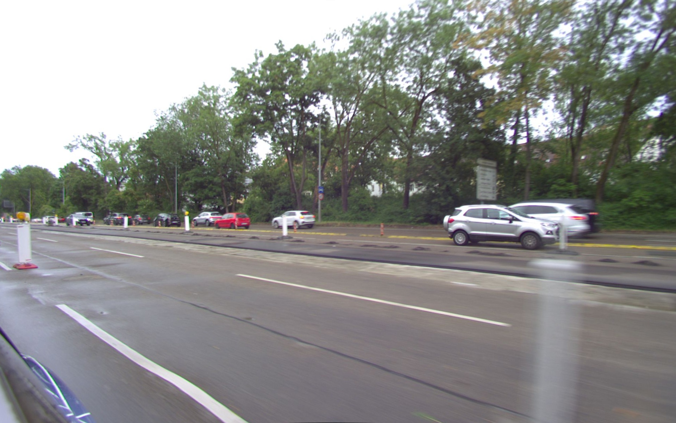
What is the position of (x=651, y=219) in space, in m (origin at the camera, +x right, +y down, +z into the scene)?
(16.45, 0.47, 18.10)

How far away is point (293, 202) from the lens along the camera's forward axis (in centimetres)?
3612

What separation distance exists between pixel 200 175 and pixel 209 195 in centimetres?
298

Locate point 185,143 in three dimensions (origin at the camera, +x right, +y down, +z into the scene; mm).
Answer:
(-18561, -8187, 44230)

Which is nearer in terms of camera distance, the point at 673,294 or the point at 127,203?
the point at 673,294

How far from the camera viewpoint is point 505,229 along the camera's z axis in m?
13.4

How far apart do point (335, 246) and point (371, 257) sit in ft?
11.0

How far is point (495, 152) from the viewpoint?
2484 centimetres

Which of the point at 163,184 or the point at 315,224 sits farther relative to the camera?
the point at 163,184

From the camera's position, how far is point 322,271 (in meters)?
32.2

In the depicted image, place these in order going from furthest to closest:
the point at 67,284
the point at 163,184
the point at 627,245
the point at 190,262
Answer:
the point at 163,184 > the point at 627,245 > the point at 190,262 > the point at 67,284

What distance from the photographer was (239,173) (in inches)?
1820

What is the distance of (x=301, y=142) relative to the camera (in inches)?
1391

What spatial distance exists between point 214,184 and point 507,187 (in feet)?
115

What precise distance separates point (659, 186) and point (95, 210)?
83699 millimetres

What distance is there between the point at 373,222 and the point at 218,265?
2049cm

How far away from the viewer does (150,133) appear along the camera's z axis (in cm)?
5077

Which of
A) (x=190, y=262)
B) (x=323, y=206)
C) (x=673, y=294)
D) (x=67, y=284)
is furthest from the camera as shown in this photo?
(x=323, y=206)

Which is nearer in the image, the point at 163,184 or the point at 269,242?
the point at 269,242

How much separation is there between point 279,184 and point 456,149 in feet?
67.0

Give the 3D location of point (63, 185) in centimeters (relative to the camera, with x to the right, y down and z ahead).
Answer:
(-5772, -523, 7530)

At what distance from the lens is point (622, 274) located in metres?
7.45

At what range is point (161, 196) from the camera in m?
54.2
